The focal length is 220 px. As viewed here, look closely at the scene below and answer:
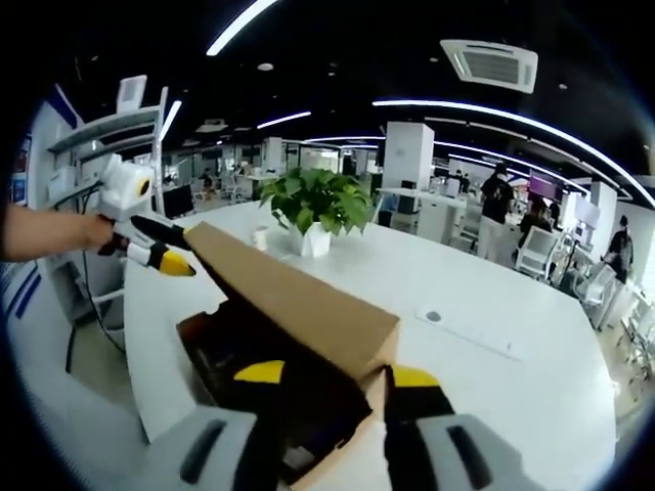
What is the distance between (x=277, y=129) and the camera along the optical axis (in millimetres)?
5857

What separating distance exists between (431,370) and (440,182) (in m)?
5.74

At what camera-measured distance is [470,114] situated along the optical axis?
3.21 m

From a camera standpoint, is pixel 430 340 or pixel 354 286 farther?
pixel 354 286

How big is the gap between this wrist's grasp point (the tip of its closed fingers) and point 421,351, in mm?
309

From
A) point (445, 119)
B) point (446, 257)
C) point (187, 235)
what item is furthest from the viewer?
point (445, 119)

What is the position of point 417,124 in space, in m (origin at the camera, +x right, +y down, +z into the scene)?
(2.088, -3.576, 4.411)

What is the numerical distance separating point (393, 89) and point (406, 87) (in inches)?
11.44

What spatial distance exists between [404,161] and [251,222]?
5.08 meters

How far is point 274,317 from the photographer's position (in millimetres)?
120

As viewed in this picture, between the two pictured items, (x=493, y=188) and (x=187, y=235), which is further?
(x=493, y=188)

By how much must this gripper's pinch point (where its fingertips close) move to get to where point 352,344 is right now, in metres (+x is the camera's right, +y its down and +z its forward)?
(-0.003, -0.015, -0.025)

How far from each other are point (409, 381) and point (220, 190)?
247.44 inches

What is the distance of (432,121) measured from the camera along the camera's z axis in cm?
421.9

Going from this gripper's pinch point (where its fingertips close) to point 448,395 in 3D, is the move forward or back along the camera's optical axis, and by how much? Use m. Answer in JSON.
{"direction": "forward", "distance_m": 0.145}

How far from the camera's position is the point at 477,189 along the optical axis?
5136mm

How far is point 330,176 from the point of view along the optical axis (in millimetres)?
601

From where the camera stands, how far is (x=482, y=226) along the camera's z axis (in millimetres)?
2277

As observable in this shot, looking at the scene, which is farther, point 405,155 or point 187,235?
point 405,155

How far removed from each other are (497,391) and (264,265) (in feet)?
1.41

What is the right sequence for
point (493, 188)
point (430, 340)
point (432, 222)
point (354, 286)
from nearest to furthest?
point (430, 340) < point (354, 286) < point (493, 188) < point (432, 222)

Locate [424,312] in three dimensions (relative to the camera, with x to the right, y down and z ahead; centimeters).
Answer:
(21.4, 11.9, 48.1)

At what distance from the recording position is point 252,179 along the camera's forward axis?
5003 mm

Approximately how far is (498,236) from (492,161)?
4564 mm

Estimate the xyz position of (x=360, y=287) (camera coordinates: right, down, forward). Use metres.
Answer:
(0.067, 0.066, 0.571)

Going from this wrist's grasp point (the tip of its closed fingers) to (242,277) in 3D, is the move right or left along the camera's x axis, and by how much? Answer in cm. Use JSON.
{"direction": "left", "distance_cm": 8.1}

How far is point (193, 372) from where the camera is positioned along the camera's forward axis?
0.28 m
